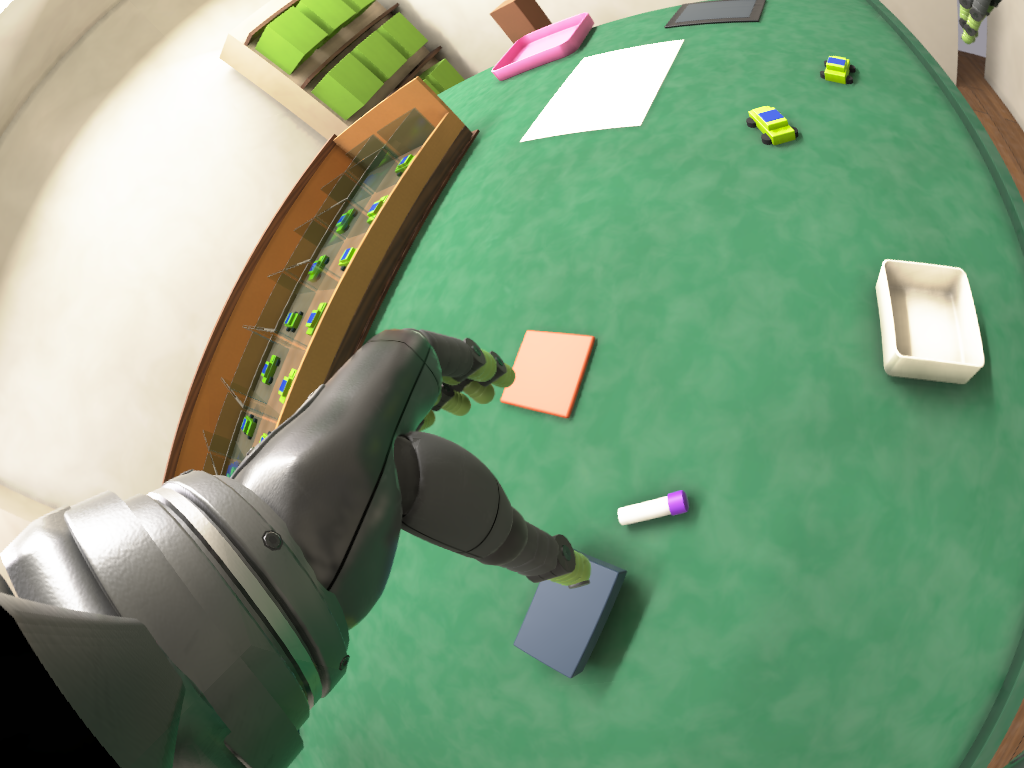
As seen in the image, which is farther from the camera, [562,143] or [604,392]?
[562,143]

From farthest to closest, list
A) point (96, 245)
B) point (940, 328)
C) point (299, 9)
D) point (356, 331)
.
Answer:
1. point (299, 9)
2. point (96, 245)
3. point (356, 331)
4. point (940, 328)

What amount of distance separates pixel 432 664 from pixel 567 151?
978 millimetres

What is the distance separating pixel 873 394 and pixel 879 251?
19.6 cm

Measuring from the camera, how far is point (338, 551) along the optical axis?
0.066 metres

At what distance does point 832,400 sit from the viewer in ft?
1.013

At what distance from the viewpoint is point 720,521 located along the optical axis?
13.39 inches

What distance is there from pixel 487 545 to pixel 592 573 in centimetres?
29.5

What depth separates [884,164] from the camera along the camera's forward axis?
0.314 metres

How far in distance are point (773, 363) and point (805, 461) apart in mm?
115

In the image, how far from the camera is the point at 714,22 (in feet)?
2.071

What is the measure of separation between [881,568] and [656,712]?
10.74 inches

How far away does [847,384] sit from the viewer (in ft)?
0.992

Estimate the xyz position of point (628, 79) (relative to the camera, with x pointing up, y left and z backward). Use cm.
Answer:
(75.0, -28.7, -71.5)

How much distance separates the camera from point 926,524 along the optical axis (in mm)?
200

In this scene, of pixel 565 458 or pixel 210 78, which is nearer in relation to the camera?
pixel 565 458

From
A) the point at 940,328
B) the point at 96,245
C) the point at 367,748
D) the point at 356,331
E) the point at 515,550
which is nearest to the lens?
the point at 515,550

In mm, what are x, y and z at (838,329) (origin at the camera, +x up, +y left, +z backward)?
(61, -368, -324)

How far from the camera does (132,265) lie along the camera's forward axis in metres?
1.318

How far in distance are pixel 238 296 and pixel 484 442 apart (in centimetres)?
108.6

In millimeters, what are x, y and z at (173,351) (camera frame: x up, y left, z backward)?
(186, 1937, -1610)

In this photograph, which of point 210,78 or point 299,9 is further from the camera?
point 210,78

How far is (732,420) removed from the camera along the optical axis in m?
0.371
